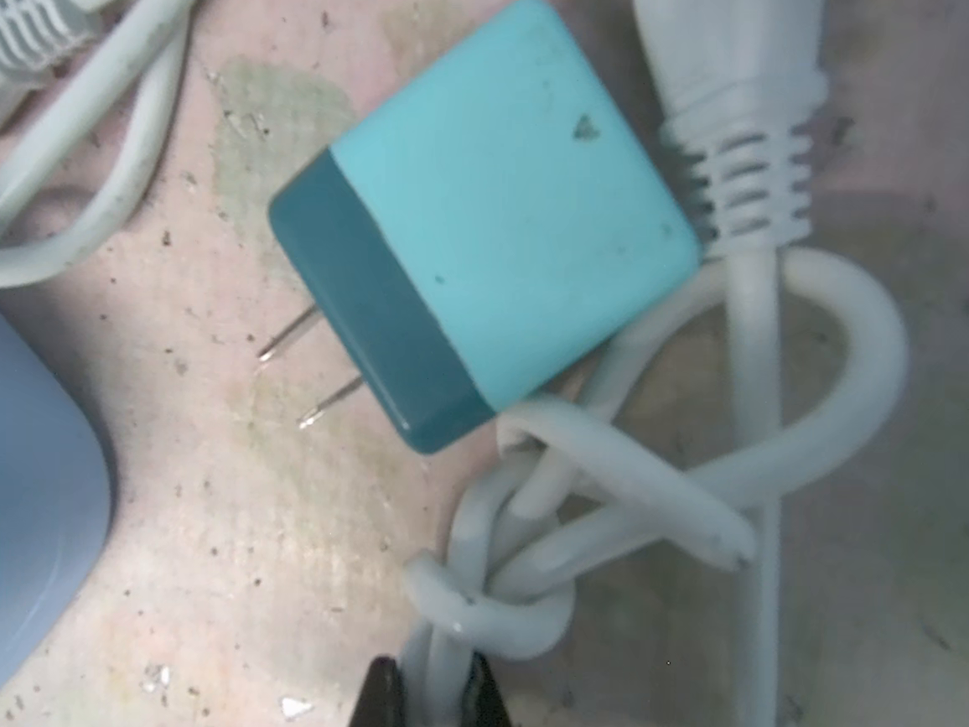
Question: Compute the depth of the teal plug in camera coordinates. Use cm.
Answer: 7.1cm.

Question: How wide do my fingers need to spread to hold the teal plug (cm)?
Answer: 4.4cm.

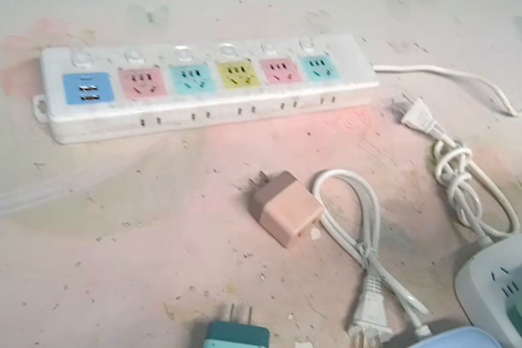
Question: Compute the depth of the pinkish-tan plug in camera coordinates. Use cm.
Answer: 35.4cm.

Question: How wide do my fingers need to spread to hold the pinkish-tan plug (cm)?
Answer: 4.8cm.

